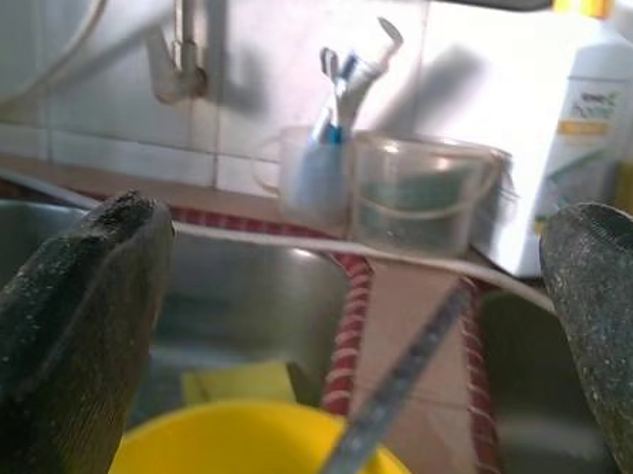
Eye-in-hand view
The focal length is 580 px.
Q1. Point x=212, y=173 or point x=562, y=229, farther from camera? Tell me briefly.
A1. Point x=212, y=173 is further away.

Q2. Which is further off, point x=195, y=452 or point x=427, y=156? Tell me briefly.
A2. It's point x=427, y=156.

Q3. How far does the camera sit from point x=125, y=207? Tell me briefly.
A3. The camera is 0.090 m from point x=125, y=207.

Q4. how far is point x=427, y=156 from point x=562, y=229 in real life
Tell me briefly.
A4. Around 0.334 m, point to point.

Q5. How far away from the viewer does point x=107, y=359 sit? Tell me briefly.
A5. Around 0.074 m.

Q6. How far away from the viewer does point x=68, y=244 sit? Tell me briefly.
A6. Estimated at 0.075 m.

